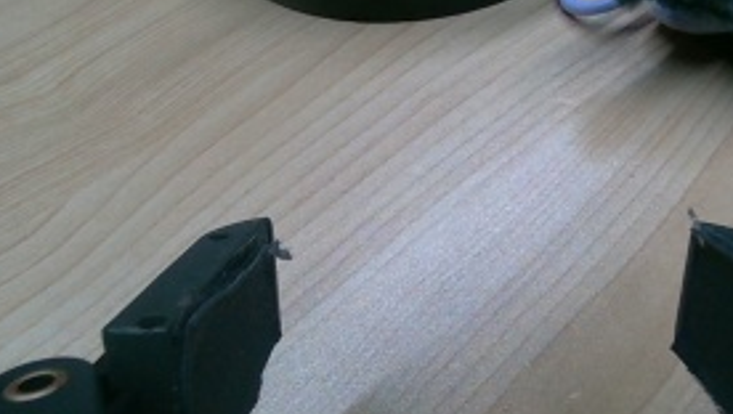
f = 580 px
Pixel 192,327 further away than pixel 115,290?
no

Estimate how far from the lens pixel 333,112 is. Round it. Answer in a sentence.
It's 7 inches away.

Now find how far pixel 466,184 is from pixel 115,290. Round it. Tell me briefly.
Roughly 4 inches in a straight line.

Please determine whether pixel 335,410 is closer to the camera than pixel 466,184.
yes

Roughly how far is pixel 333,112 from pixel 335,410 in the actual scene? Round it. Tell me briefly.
~3 inches

